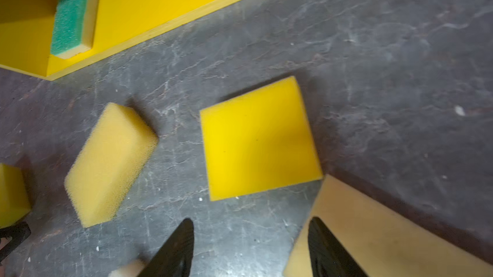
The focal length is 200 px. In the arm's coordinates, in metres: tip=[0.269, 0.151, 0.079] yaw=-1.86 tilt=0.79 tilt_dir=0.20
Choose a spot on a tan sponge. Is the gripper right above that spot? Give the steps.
Tan sponge: pixel (395, 239)
Spot straight below the gripper: (282, 203)
Gap right in the picture ≈ 0.069 m
Gap up in the picture ≈ -0.010 m
Picture right, in the arm's axes = (cos(yaw), sin(yaw)) = (cos(-1.86), sin(-1.86)) = (-0.285, -0.958)
Picture up, in the arm's axes = (-sin(yaw), cos(yaw)) = (0.958, -0.285)
Move = gap right · picture right + gap up · picture up = 0.069 · (-0.285, -0.958) + (-0.010) · (0.958, -0.285) = (-0.029, -0.063) m
Target = tip + move = (0.269, 0.151) + (-0.029, -0.063) = (0.240, 0.088) m
Length of the move = √((-0.029)² + (-0.063)²) = 0.069 m
Lined up (within 0.02 m)? 0.069 ≥ 0.02, so no
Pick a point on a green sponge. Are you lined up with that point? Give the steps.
Green sponge: pixel (74, 14)
Spot straight below the gripper: (282, 203)
Gap right in the picture ≈ -0.279 m
Gap up in the picture ≈ 0.226 m
Picture right, in the arm's axes = (cos(yaw), sin(yaw)) = (cos(-1.86), sin(-1.86)) = (-0.285, -0.958)
Picture up, in the arm's axes = (-sin(yaw), cos(yaw)) = (0.958, -0.285)
Move = gap right · picture right + gap up · picture up = -0.279 · (-0.285, -0.958) + 0.226 · (0.958, -0.285) = (0.296, 0.203) m
Target = tip + move = (0.269, 0.151) + (0.296, 0.203) = (0.565, 0.354) m
Length of the move = √(0.296² + 0.203²) = 0.359 m
Lined up (within 0.02 m)? 0.359 ≥ 0.02, so no
